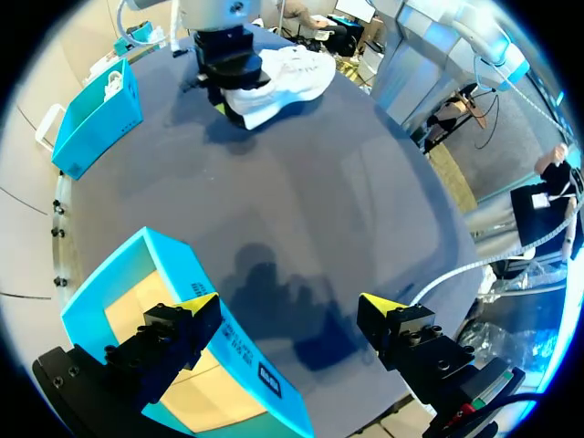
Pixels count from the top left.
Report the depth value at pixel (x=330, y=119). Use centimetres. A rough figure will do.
43

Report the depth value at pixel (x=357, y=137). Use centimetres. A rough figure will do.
43

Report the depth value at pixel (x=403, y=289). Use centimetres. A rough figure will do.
35

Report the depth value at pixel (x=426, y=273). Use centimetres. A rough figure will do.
36

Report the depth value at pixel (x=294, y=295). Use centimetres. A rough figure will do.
32

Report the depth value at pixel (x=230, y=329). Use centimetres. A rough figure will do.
24

